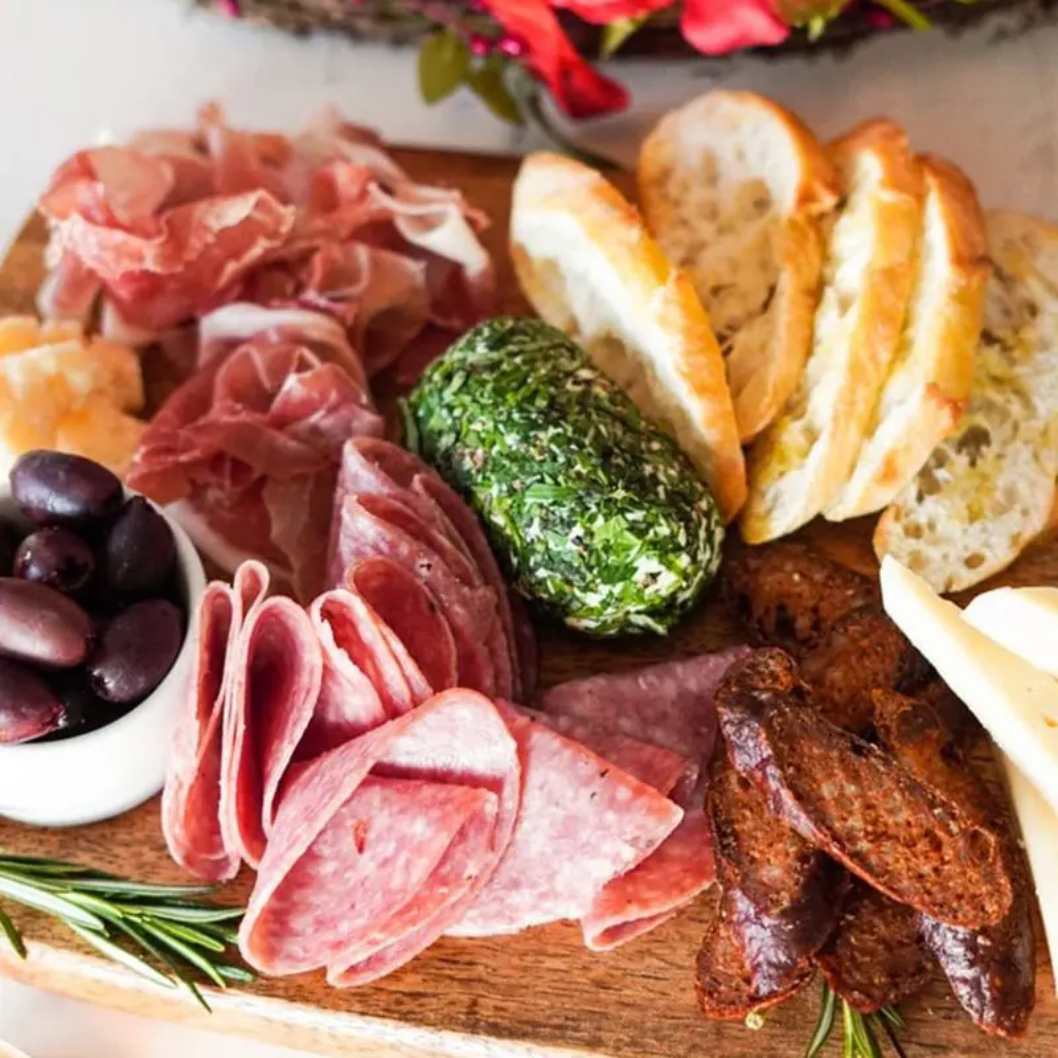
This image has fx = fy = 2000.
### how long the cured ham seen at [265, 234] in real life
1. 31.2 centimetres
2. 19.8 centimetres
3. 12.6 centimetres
3. 12.6 centimetres

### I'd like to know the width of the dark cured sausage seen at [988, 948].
2.5 centimetres

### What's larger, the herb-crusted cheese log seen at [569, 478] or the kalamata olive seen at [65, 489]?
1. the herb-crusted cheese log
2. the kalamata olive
1. the herb-crusted cheese log

